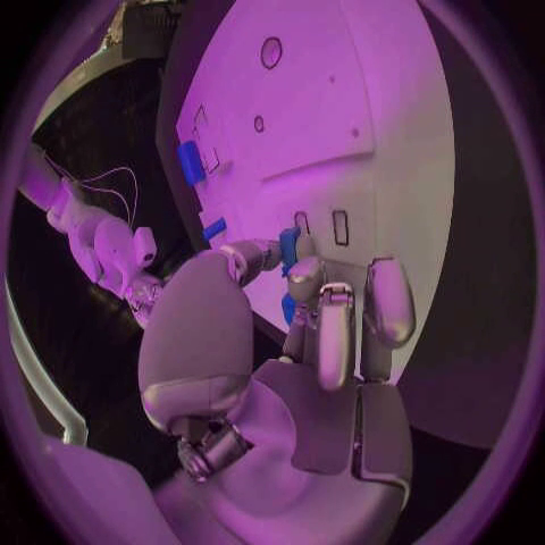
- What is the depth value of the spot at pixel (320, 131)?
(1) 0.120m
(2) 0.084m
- 2
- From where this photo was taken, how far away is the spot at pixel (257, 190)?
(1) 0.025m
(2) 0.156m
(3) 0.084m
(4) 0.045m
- 2
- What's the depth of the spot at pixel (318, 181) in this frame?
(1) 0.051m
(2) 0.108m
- 2
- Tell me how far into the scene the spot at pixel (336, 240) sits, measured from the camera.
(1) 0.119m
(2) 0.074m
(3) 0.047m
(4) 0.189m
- 1
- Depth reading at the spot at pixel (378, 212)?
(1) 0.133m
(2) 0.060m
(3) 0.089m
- 3
